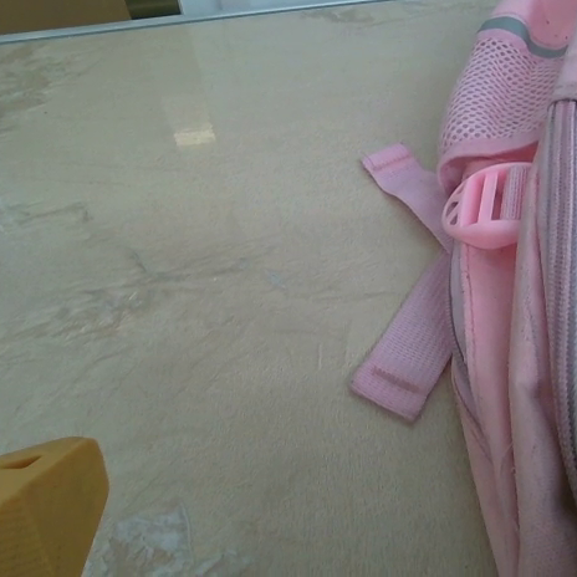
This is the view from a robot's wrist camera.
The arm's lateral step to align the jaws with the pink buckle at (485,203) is 1.9 in right.
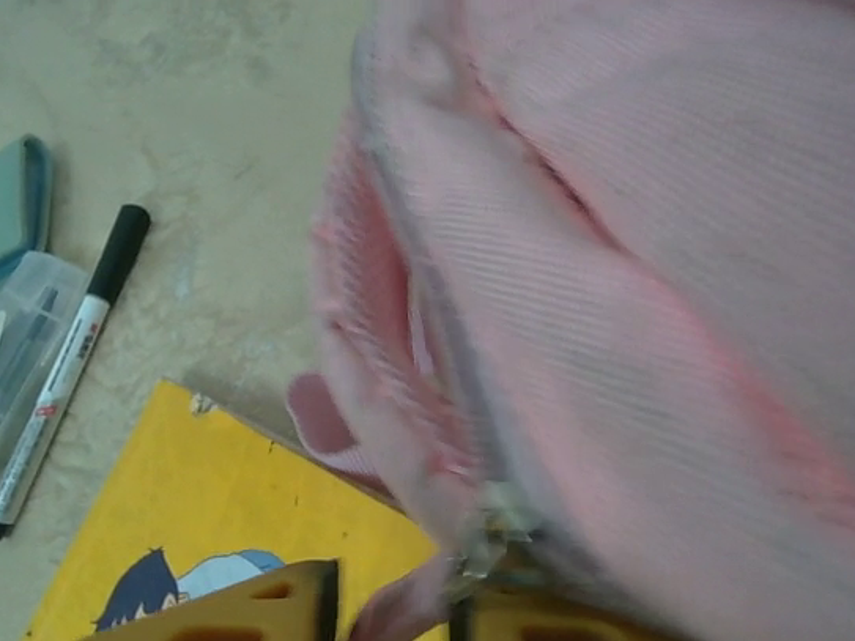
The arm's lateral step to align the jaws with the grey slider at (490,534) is 0.4 in right.
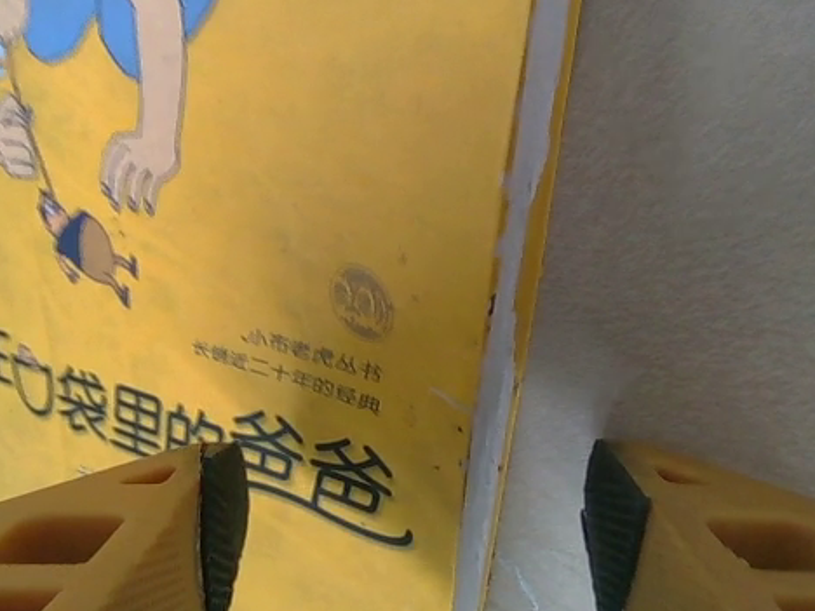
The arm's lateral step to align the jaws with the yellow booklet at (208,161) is 1.1 in left.
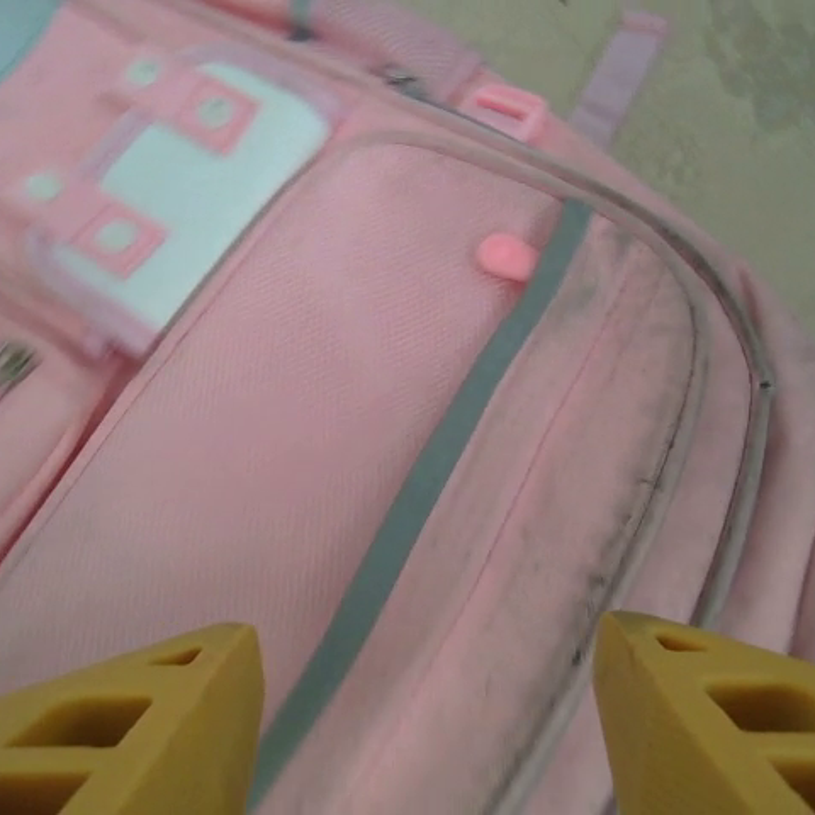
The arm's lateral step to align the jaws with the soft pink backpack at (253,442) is 2.0 in left.
